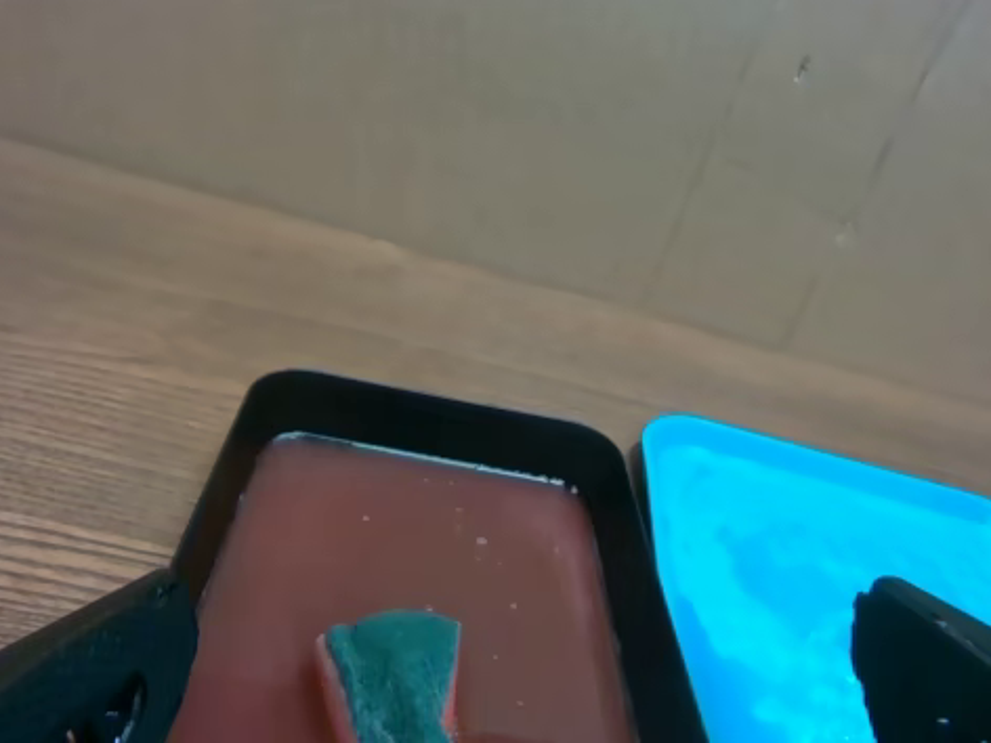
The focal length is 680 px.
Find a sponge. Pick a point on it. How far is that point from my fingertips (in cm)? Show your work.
Where the fingertips would meet: at (522, 608), depth ≈ 9.5 cm
Sponge: at (387, 655), depth ≈ 23.7 cm
Ahead = object depth - fingertip depth = 23.7 - 9.5 = 14.2 cm
Right of the fingertips ≈ -4.9 cm
Down from the fingertips ≈ 6.7 cm
Straight-line distance = √(ahead² + right² + down²) = √(14.2² + (-4.9)² + 6.7²) = 16.4 cm
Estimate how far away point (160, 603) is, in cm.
8.7
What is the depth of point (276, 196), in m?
0.56
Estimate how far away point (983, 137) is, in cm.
55.4
